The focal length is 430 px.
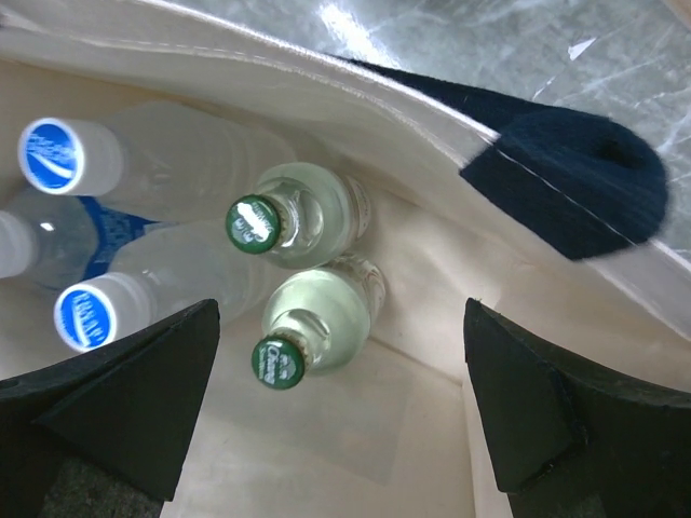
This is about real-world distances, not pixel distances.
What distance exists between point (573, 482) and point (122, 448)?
0.089m

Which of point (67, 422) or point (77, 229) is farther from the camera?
point (77, 229)

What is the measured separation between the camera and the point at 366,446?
9.40 inches

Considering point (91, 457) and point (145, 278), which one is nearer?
point (91, 457)

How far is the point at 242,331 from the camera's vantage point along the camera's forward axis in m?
0.305

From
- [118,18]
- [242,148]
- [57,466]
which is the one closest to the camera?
[57,466]

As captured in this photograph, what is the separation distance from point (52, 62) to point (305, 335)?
15.6 centimetres

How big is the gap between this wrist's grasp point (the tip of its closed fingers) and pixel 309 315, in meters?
0.086

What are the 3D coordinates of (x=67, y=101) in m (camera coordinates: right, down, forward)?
(-0.144, -0.078, 0.211)

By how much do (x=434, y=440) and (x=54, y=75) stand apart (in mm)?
286

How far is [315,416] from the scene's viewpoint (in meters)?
0.252

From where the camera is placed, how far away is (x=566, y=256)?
4.21 inches

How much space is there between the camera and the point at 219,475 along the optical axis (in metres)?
0.193

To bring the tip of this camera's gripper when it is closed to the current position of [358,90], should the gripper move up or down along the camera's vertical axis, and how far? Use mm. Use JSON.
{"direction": "up", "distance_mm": 60}

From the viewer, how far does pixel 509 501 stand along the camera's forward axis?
104 millimetres

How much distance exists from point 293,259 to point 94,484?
0.531 feet

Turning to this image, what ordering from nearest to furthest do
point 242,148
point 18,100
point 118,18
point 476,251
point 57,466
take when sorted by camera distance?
point 57,466 < point 118,18 < point 18,100 < point 242,148 < point 476,251

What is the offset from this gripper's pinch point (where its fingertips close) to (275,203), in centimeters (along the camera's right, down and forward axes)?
(-3.1, -4.3, 5.0)

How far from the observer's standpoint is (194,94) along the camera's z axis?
20.9 cm

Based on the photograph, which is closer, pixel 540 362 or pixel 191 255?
pixel 540 362

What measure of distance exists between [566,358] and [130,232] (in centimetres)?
22.8

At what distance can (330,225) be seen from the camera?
0.242 meters

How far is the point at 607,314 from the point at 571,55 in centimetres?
22.6

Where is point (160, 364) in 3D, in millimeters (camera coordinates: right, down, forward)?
(-48, 27, 105)

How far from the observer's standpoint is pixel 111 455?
8.5 centimetres

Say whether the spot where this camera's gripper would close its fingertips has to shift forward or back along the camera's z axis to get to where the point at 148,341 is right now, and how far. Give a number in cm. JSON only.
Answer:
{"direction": "back", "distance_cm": 4.7}

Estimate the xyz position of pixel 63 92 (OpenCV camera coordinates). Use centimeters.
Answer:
(-14.4, -8.1, 20.7)
